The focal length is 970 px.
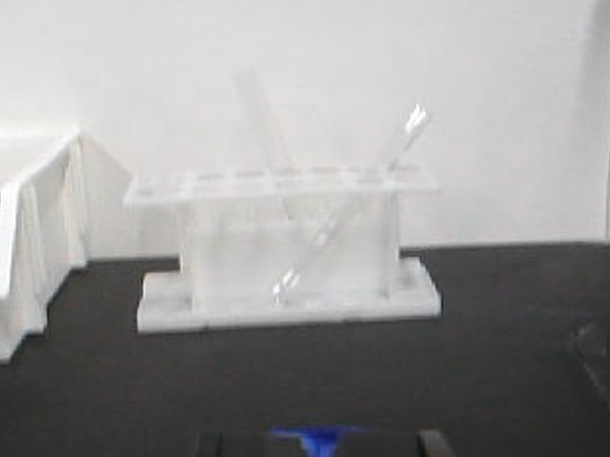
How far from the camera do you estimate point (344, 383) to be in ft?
1.98

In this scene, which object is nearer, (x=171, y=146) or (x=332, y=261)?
(x=332, y=261)

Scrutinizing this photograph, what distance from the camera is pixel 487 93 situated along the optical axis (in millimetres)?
817

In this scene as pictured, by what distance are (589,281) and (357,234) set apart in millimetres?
191

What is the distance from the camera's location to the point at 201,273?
2.342 feet

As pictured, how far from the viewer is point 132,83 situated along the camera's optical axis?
2.675 ft

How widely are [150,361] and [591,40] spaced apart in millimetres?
446

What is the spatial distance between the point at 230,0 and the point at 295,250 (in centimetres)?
22.4

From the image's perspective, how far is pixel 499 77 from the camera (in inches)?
32.00

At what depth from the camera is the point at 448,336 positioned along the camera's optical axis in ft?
2.18

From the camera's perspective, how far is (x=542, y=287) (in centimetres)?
74.9

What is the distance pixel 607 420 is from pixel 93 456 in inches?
11.34

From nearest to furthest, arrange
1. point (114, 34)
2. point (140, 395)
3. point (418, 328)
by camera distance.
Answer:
point (140, 395), point (418, 328), point (114, 34)

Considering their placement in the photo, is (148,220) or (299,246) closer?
(299,246)

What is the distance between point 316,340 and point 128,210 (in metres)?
0.26

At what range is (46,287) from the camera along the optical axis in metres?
0.74

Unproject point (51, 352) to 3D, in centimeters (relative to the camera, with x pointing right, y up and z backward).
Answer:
(-17.4, -8.5, -67.1)

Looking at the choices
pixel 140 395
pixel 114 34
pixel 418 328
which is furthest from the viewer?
pixel 114 34

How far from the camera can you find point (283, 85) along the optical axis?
2.674 feet

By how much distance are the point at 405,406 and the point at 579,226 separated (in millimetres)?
349

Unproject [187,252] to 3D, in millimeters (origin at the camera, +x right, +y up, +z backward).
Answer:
(-86, -17, -711)

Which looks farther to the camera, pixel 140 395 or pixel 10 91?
pixel 10 91

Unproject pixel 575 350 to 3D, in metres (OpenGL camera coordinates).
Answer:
(0.178, -0.080, -0.637)
